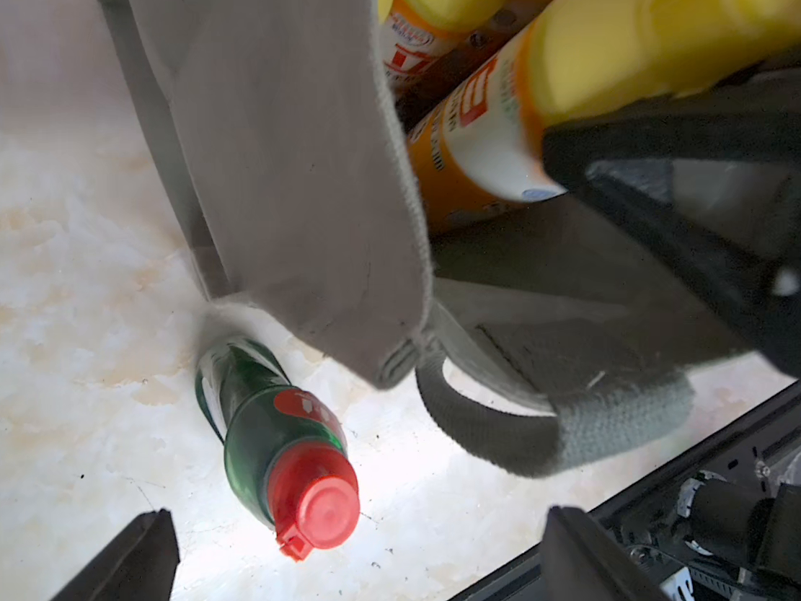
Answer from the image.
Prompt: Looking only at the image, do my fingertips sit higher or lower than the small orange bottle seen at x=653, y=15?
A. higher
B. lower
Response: B

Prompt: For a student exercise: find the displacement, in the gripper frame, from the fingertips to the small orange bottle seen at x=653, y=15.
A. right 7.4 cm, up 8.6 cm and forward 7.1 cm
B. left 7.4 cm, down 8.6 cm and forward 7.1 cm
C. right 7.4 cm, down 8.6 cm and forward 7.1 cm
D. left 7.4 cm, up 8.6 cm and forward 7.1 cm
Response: A

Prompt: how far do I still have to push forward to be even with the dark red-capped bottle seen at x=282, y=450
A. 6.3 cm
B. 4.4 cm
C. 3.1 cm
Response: A

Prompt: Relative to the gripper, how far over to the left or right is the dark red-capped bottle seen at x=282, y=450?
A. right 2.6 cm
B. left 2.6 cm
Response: B

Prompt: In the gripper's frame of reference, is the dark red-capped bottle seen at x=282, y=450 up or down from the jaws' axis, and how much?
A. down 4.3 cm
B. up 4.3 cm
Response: A

